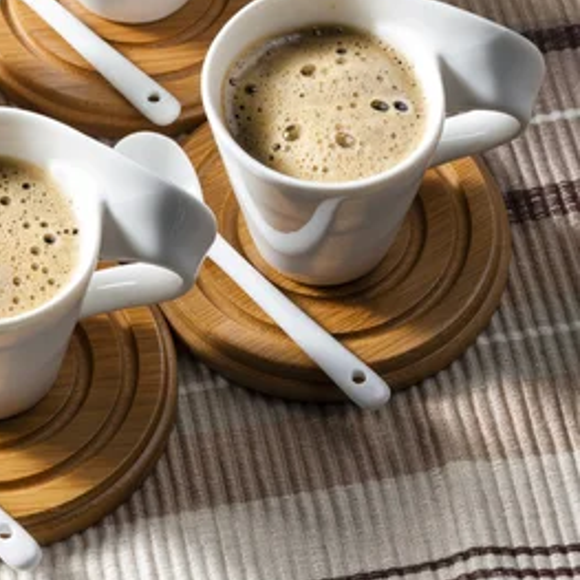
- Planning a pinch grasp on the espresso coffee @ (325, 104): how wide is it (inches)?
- 2.4 inches.
